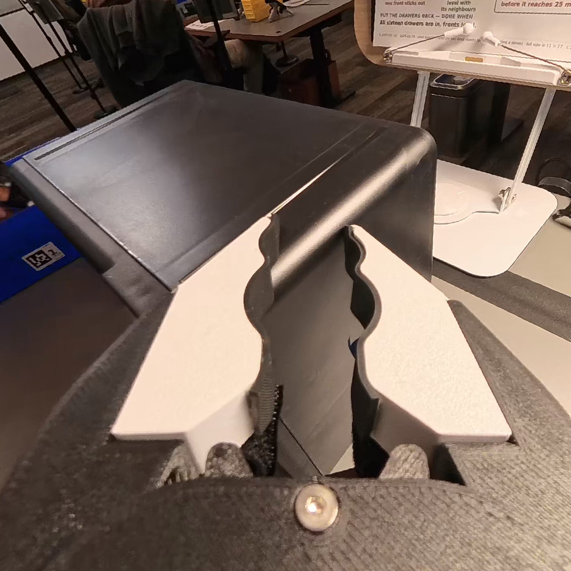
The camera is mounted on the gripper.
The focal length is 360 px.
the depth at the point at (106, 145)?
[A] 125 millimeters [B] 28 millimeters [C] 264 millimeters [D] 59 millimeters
C
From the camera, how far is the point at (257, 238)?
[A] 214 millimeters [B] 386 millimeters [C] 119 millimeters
C
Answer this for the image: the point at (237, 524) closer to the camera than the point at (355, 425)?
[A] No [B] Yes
B
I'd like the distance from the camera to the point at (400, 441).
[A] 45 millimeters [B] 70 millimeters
B
